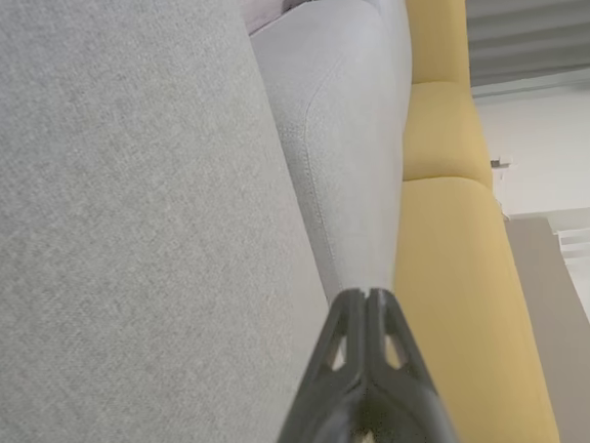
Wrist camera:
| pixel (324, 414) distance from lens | 2.7 inches |
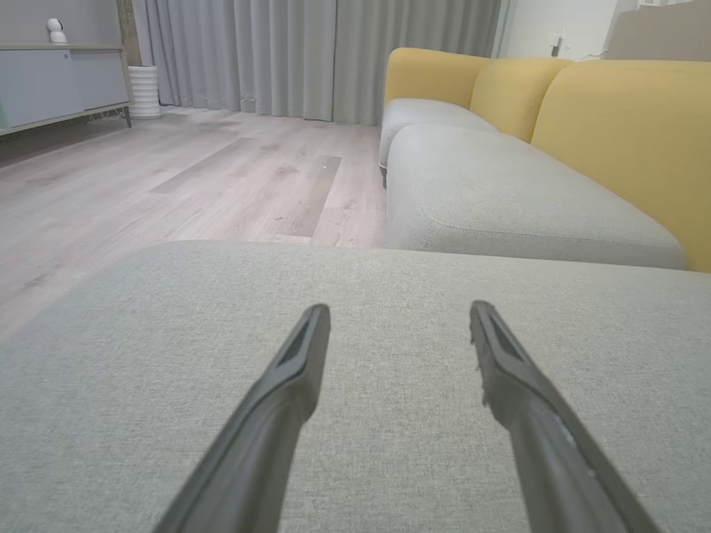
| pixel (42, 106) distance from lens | 77.5 inches |
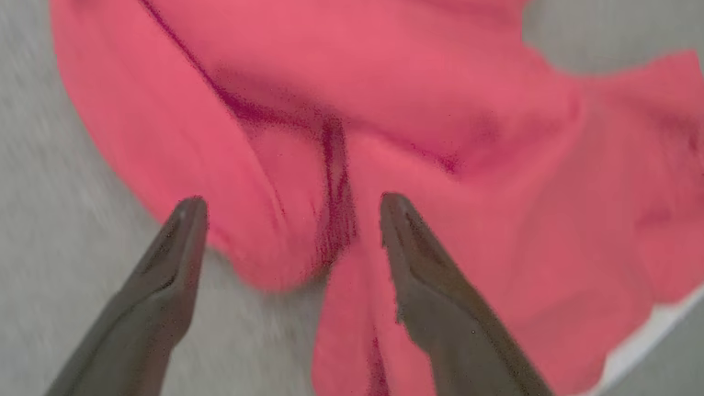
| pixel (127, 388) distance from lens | 2.4 inches |
